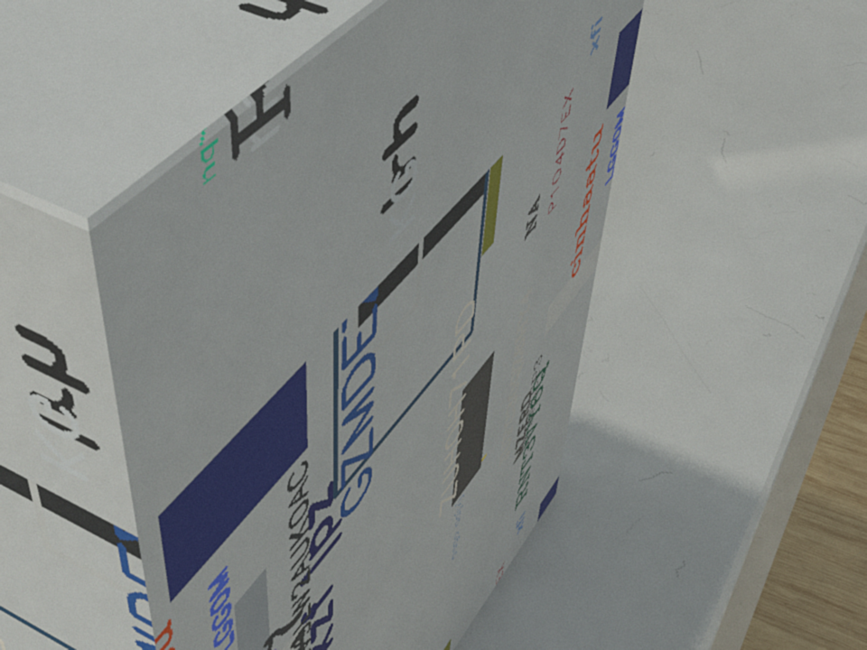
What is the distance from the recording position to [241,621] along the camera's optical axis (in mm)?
200

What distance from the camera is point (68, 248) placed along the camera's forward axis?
13.2 cm

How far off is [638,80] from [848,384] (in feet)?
3.296

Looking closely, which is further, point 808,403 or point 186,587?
point 808,403

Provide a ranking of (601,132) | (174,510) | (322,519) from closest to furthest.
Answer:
(174,510) → (322,519) → (601,132)

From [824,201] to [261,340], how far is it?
0.366 meters

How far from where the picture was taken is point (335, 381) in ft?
0.650

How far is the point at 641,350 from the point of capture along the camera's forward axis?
1.386 ft

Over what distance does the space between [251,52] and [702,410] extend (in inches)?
10.94

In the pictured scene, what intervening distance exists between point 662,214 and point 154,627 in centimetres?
33.8

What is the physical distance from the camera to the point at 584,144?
0.269 metres

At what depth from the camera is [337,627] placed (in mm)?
243

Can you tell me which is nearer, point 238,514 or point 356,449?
point 238,514

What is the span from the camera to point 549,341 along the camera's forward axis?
303 mm

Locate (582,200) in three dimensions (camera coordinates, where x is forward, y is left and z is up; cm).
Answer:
(28.4, -3.3, 2.7)

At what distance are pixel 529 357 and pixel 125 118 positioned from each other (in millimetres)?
164

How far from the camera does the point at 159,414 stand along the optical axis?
15.4 cm

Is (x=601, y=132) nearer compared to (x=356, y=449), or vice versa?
(x=356, y=449)

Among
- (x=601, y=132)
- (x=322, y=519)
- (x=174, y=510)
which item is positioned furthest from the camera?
(x=601, y=132)

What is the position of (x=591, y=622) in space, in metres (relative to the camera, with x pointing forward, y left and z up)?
(0.343, -0.042, -0.079)

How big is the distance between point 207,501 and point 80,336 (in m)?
0.041

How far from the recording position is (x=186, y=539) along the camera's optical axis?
6.80 inches

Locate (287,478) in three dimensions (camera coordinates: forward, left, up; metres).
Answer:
(0.195, 0.022, -0.023)
